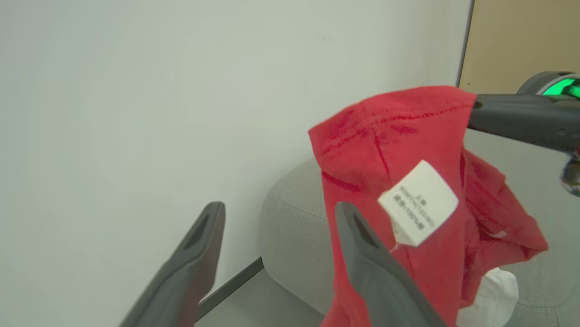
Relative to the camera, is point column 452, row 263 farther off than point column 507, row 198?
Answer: no
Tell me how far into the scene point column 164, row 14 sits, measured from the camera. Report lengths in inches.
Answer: 19 in
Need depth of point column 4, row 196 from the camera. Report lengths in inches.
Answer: 15 in
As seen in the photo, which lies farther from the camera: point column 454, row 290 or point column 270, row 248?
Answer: point column 270, row 248
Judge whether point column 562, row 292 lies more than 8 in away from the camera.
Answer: yes
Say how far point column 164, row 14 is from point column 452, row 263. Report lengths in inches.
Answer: 22 in
